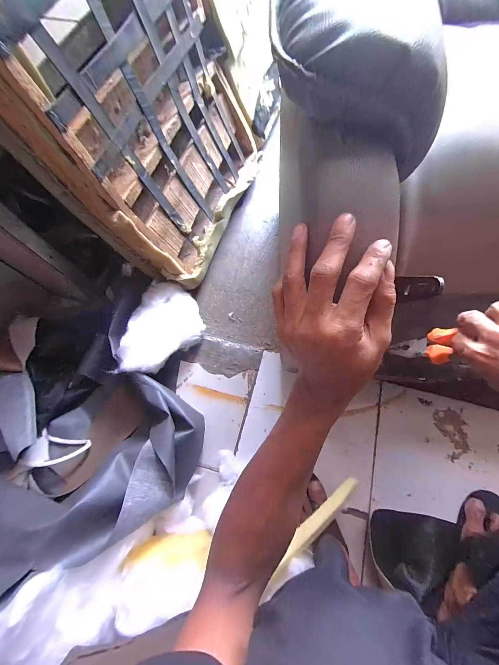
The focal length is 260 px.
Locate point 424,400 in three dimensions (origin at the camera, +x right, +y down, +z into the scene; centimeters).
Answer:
(41.1, 16.0, 60.4)

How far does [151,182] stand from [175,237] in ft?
0.41

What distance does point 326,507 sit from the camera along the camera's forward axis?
44.3 cm

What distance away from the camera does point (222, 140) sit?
747 millimetres

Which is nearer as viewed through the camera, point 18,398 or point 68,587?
point 68,587

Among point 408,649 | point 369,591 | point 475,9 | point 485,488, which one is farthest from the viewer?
point 485,488

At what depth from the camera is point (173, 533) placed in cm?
46.2

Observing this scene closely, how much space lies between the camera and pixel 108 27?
42.3cm

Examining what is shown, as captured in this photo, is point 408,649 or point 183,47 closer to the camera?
point 408,649

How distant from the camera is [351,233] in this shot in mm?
204

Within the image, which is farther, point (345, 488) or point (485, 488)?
point (485, 488)

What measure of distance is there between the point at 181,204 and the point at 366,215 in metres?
0.53

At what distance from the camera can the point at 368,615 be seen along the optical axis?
0.582ft

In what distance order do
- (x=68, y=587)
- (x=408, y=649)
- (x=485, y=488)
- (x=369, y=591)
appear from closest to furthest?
1. (x=408, y=649)
2. (x=369, y=591)
3. (x=68, y=587)
4. (x=485, y=488)

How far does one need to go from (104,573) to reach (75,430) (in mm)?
295

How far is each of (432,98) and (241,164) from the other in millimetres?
753

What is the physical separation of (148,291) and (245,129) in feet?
2.01

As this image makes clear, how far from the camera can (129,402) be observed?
2.098ft

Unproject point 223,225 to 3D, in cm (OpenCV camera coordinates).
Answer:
(-7.5, -31.6, 75.5)

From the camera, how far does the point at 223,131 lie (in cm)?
74.9

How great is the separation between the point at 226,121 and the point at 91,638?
1.12 meters

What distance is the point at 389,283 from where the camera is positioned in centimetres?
20.6

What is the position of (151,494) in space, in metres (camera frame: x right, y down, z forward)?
(-0.165, 0.272, 0.432)
